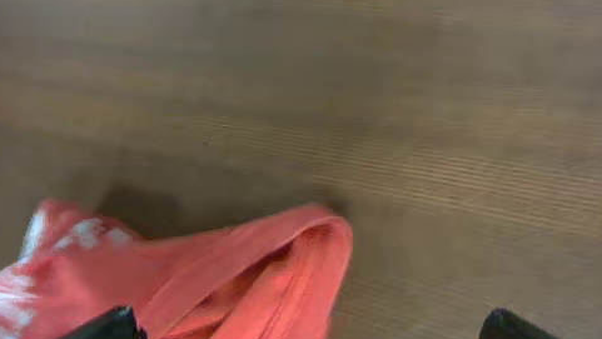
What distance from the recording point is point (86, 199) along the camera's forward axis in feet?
0.968

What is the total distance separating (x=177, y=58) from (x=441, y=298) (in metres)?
0.243

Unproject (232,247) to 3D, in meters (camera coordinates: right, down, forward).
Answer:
(-0.035, 0.040, 0.210)

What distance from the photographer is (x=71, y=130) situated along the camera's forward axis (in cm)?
31.9

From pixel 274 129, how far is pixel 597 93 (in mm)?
180

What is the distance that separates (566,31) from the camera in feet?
0.724

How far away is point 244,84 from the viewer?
0.915ft

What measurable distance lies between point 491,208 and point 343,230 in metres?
0.078

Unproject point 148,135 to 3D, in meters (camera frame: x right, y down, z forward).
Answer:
(-0.109, -0.024, 0.293)

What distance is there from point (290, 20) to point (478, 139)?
148 millimetres

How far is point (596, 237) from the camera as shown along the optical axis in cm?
19.0

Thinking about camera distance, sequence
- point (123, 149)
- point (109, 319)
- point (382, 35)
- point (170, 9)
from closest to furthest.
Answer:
1. point (109, 319)
2. point (382, 35)
3. point (123, 149)
4. point (170, 9)

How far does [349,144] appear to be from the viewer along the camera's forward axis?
0.797 ft

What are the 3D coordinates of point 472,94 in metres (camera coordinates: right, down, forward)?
(0.097, -0.042, 0.228)

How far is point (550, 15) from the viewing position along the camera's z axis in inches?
8.90

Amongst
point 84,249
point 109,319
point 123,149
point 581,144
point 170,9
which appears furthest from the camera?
point 170,9

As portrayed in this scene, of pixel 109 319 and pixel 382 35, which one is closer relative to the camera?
pixel 109 319

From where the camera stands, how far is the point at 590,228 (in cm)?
19.1

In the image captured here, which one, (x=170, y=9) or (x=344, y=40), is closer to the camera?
(x=344, y=40)

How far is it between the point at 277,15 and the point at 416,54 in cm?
10.3

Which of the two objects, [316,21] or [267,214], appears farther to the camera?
[316,21]

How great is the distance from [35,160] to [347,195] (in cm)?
25.3

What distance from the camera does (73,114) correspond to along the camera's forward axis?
0.323 metres
